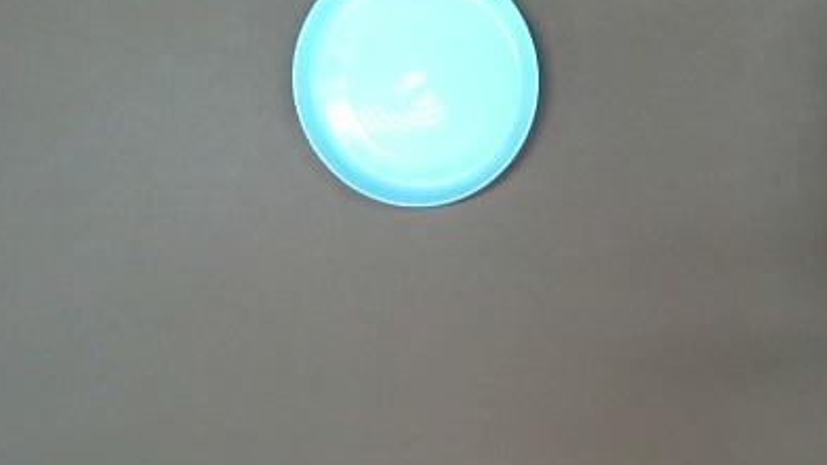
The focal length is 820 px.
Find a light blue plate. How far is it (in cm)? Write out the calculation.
Pixel: (413, 55)
Endpoints: (293, 78), (537, 78)
Size in the image = 537 − 293 = 244 px
Physical size ≈ 18.4 cm
Distance from the camera = focal length × physical size ÷ size in the image = 820 × 18.4 ÷ 244 = 61.8 cm
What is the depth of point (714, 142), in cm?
62.8
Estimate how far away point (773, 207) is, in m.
0.64
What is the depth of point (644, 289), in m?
0.65
